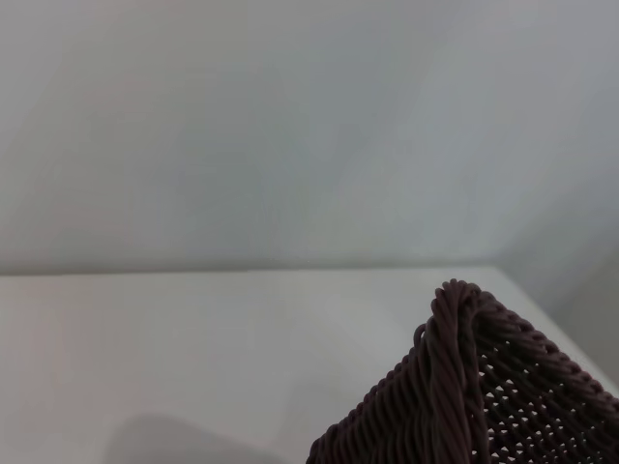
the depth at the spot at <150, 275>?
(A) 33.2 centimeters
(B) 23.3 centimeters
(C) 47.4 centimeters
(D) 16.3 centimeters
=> (C)
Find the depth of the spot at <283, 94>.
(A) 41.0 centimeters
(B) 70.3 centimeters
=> (A)
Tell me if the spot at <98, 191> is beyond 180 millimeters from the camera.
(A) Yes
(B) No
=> (A)
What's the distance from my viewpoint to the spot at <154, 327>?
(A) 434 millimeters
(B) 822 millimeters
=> (A)
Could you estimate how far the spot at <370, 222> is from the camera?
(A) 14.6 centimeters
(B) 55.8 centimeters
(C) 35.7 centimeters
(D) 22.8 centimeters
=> (B)
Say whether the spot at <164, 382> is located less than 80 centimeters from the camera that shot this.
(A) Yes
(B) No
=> (A)
